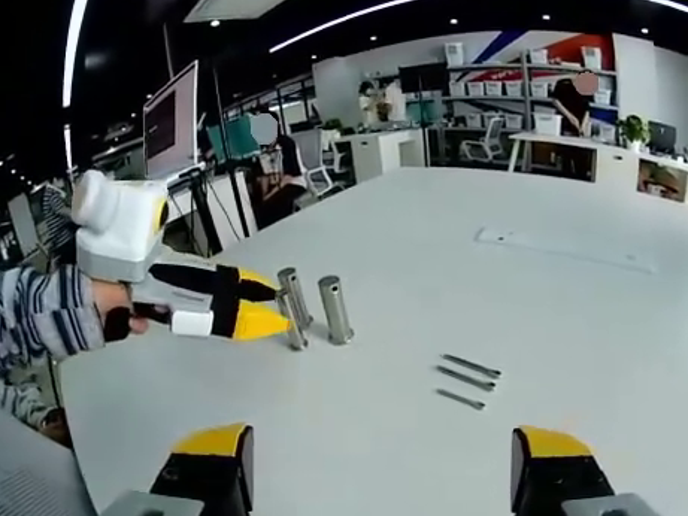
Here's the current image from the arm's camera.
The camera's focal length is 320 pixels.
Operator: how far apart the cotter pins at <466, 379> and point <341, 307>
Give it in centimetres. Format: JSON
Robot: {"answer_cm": 13}
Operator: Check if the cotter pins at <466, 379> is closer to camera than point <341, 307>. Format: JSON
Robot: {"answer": true}
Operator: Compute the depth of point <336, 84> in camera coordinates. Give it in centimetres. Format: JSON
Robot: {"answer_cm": 549}
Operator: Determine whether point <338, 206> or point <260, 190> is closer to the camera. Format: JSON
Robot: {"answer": "point <338, 206>"}
